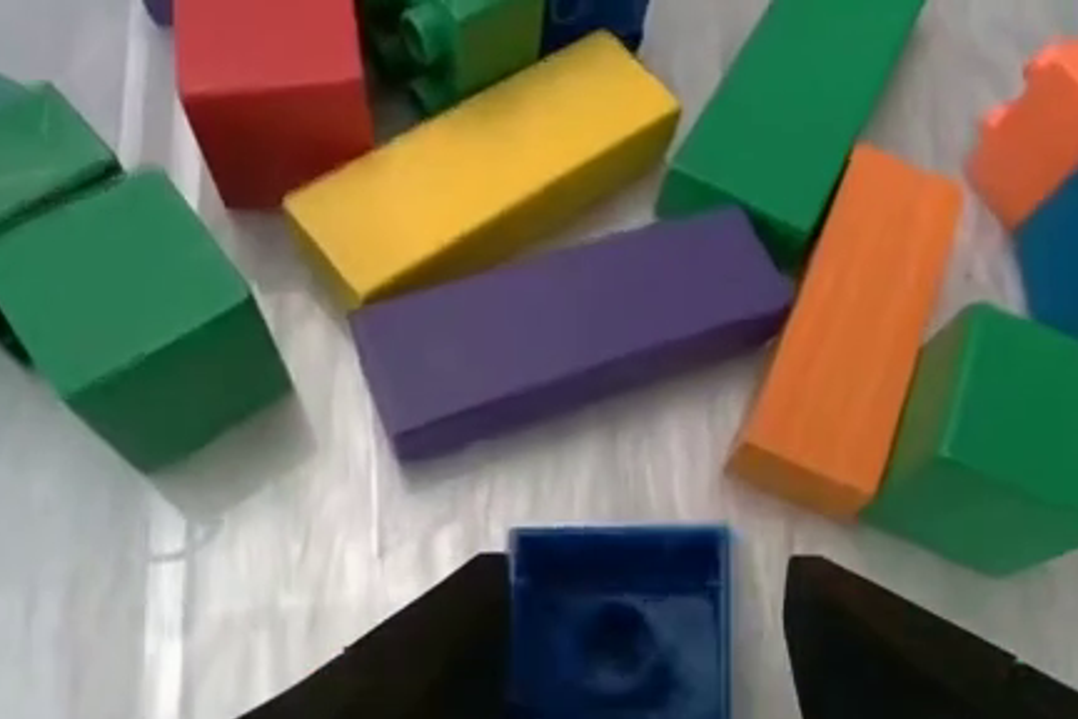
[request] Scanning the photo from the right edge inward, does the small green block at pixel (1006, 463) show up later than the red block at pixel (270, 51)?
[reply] No
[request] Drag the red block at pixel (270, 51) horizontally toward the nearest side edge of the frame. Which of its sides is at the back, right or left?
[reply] Right
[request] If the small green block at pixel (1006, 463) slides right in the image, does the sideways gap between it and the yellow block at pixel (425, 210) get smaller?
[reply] No
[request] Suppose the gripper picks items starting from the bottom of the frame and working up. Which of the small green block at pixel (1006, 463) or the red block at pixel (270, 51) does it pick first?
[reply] The small green block
